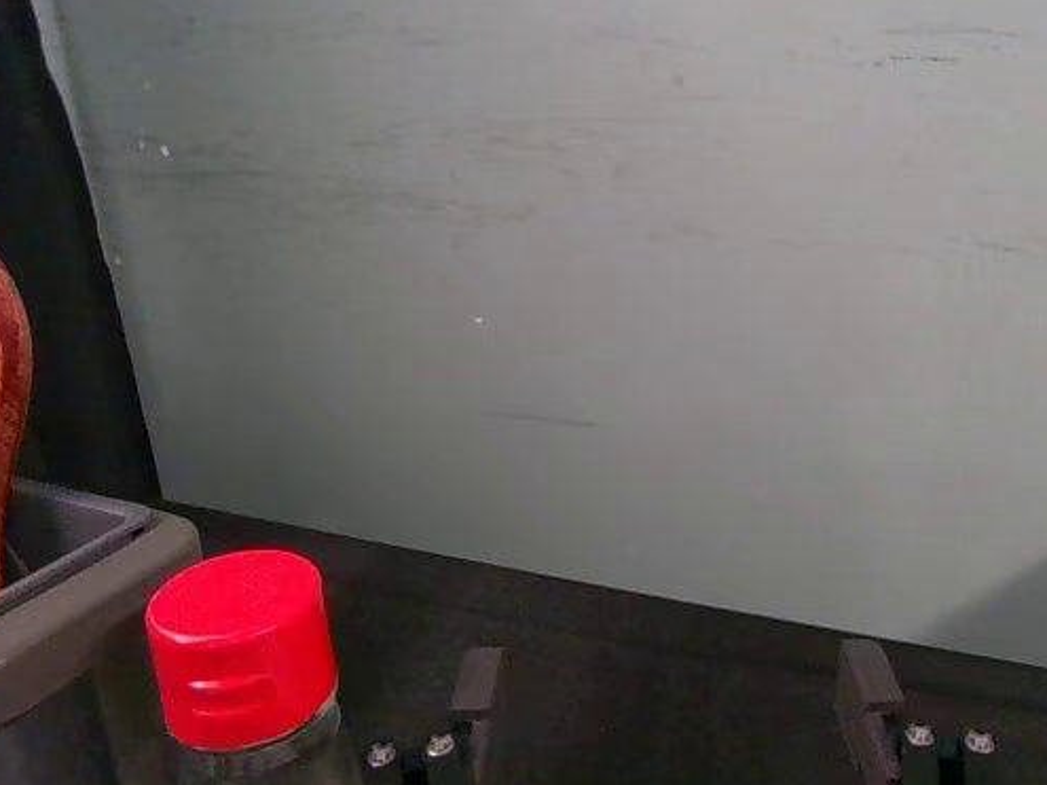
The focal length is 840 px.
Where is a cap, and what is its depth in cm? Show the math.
Position in the image: (237, 627)
Edge pixels: (223, 554), (261, 743)
Span in the image = sqrt((261 - 223)^2 + (743 - 554)^2) = 193 px
Physical span ≈ 3.4 cm
Distance = focal length * physical span / span in the image = 840 * 3.4 / 193 = 14.8 cm
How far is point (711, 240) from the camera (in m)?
0.665
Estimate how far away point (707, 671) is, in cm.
37.9
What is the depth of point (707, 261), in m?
0.672
